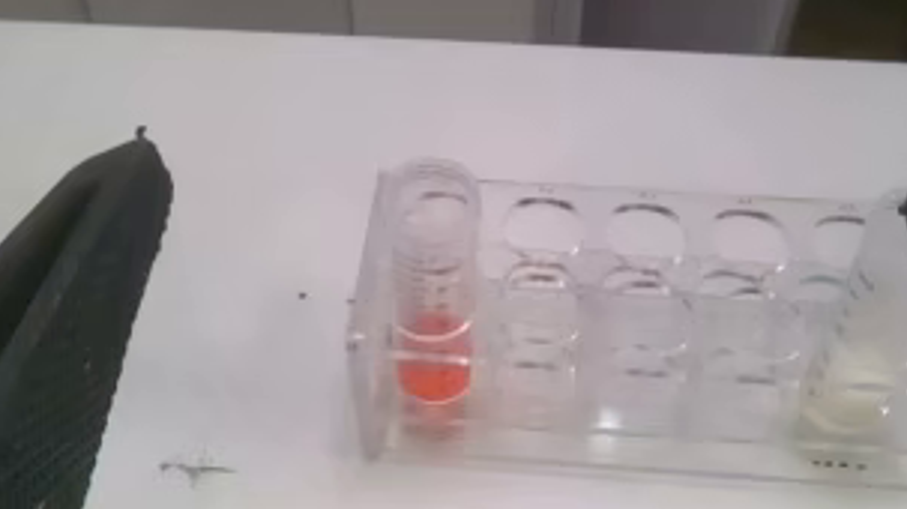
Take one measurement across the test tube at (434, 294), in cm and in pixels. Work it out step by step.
Physical size ≈ 2.8 cm
Opposite edges: (393, 294), (474, 294)
Size in the image = 474 - 393 = 81 px
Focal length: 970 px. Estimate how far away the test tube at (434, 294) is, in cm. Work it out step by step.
Distance from the camera = focal length * physical size / size in the image = 970 * 2.8 / 81 = 33.5 cm
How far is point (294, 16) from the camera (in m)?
1.365
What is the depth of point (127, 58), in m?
0.504
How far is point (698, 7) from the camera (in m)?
1.216
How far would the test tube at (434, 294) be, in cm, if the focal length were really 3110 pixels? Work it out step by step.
Distance from the camera = focal length * physical size / size in the image = 3110 * 2.8 / 81 = 107.5 cm
